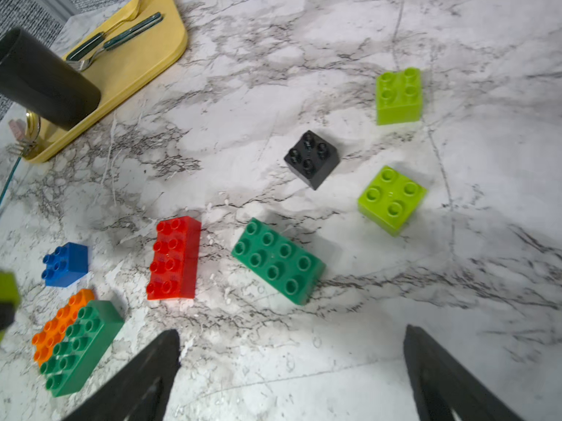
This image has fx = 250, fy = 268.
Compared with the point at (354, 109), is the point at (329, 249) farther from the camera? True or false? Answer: false
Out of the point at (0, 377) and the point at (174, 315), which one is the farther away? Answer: the point at (0, 377)
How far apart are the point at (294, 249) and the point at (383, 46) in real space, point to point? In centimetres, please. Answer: 19.9 centimeters
